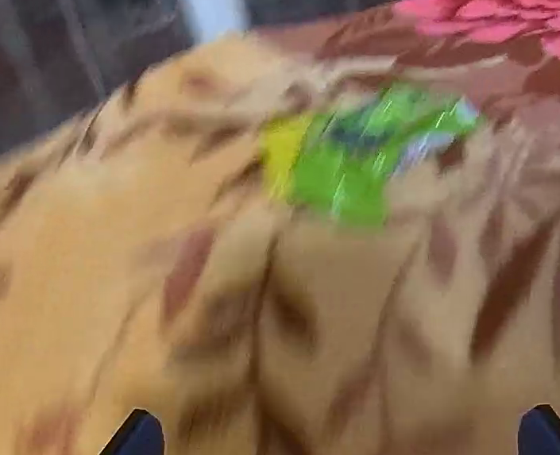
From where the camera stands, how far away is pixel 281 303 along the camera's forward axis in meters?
0.237

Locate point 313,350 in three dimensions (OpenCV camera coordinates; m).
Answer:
(0.015, 0.055, 0.214)

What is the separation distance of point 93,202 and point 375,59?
0.277m

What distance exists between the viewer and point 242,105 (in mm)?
410

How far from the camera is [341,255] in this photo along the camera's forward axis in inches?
9.97

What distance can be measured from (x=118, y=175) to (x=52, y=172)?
9.0 centimetres

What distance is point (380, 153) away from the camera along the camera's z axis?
10.61 inches

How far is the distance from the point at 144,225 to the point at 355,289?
0.153 m

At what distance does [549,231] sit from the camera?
0.237 m

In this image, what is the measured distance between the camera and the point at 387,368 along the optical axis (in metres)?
0.201

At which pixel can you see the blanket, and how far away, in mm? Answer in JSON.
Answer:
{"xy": [341, 327], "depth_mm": 220}

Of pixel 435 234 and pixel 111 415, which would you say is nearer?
pixel 111 415

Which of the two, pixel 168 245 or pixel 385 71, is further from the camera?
pixel 385 71

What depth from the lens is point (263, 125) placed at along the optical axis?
1.230ft

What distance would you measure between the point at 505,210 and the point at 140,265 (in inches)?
8.43

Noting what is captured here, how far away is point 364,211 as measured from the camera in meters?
0.258

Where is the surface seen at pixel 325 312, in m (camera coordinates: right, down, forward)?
(0.021, 0.040, 0.228)
